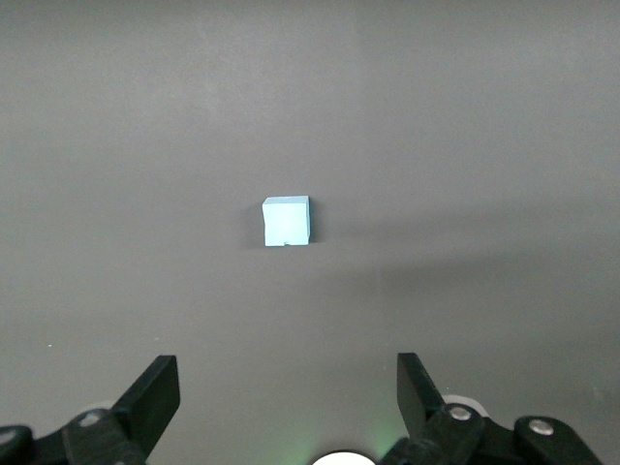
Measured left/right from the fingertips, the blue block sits 0.03 metres left.
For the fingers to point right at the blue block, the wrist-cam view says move up.
